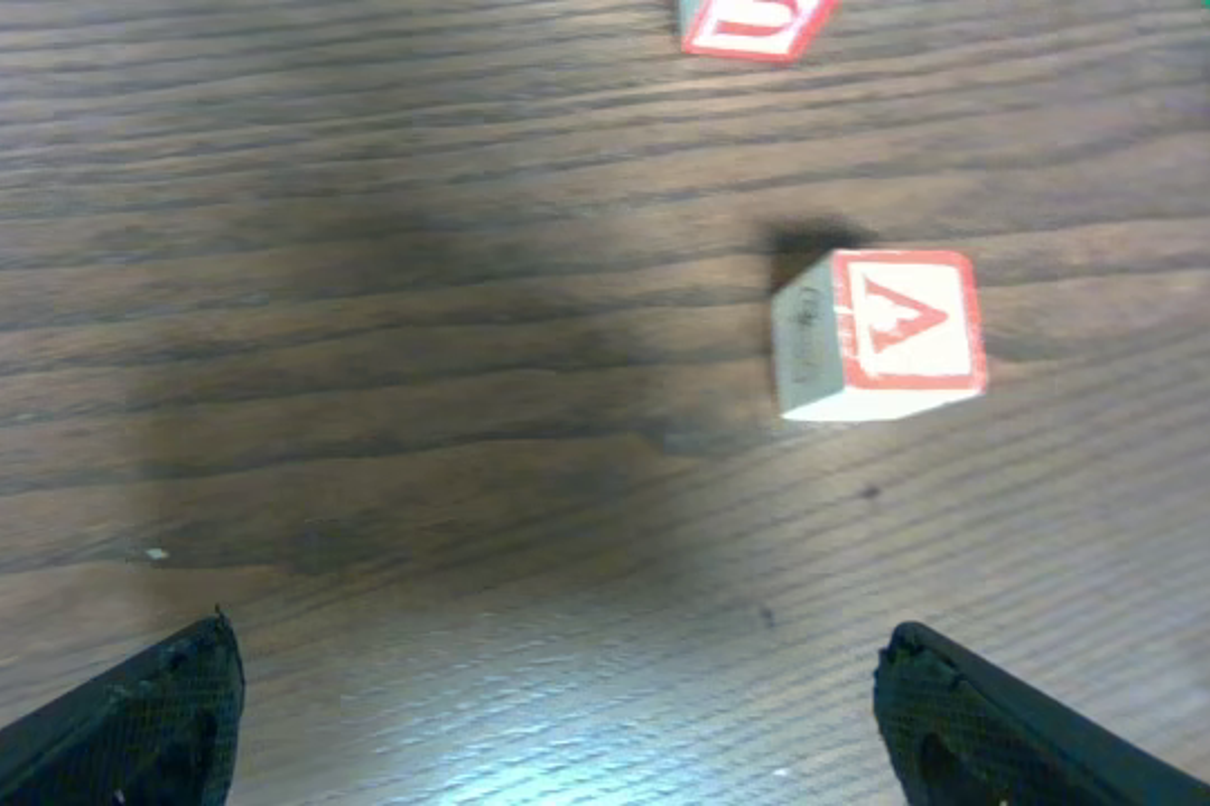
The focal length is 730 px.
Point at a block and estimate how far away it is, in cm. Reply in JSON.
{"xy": [877, 312], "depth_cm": 14.3}
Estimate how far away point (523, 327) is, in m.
0.163
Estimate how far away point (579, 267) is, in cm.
16.8
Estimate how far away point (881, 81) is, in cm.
19.3
